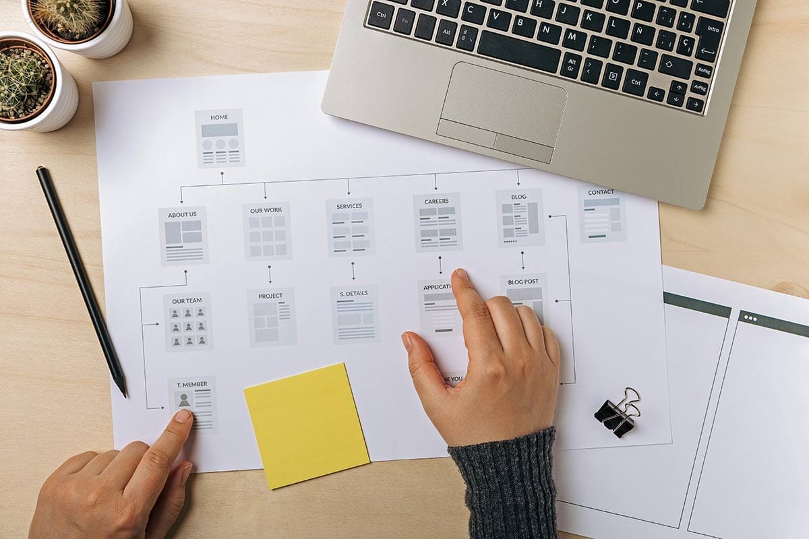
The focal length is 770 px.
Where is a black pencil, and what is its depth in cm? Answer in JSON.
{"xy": [81, 279], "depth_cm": 57.1}
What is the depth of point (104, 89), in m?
0.573
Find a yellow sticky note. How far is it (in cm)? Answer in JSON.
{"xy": [306, 426], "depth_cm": 57.7}
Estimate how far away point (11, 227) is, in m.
0.575
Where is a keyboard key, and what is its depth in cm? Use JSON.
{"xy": [518, 52], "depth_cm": 54.5}
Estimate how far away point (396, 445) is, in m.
0.577
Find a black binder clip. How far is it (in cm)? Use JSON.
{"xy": [619, 413], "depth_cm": 57.4}
